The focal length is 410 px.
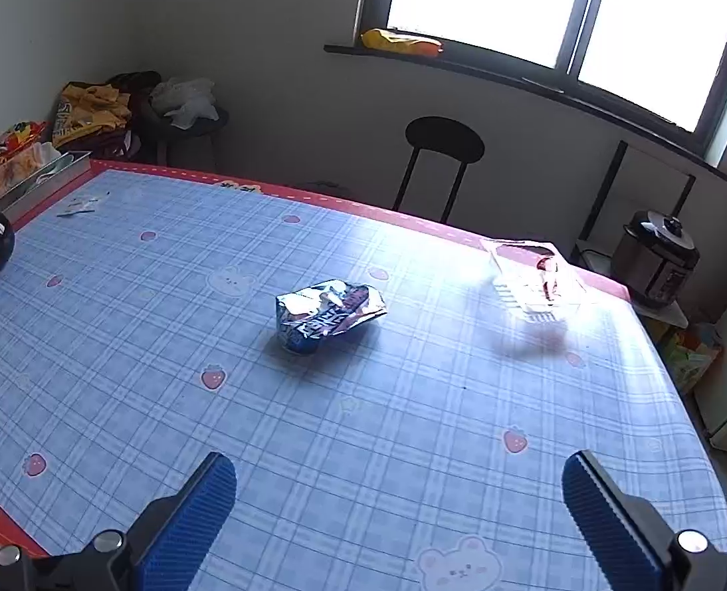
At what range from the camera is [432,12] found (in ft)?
3.835

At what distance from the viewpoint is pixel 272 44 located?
3.910ft

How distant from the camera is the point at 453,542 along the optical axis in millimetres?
273

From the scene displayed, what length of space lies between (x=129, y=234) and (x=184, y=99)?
78.2 cm

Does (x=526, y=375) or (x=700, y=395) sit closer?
(x=526, y=375)

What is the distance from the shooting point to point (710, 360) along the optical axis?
125.1cm

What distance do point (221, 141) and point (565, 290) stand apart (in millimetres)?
1370

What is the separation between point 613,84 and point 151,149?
164.5 centimetres

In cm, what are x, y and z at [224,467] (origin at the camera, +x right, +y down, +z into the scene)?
(-3.9, 4.6, 10.1)

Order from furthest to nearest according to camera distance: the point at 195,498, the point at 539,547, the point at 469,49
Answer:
the point at 469,49, the point at 539,547, the point at 195,498

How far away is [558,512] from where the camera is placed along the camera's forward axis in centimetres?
29.6

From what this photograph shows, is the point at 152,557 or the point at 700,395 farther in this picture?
the point at 700,395

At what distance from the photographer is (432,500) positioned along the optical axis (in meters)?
0.304

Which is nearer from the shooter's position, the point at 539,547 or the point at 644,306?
the point at 539,547

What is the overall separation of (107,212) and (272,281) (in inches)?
15.13

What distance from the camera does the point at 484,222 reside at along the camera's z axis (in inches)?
58.70

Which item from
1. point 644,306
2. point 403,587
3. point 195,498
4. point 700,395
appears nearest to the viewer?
point 195,498

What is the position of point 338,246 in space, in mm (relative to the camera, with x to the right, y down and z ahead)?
(-36, -69, 580)

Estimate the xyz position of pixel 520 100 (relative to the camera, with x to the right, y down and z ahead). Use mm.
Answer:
(502, -668, 1185)

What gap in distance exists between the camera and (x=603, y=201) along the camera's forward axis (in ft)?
4.327

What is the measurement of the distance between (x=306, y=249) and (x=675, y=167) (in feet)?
4.738

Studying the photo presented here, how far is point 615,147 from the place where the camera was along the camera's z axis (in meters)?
1.197

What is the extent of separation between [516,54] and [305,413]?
1427 millimetres
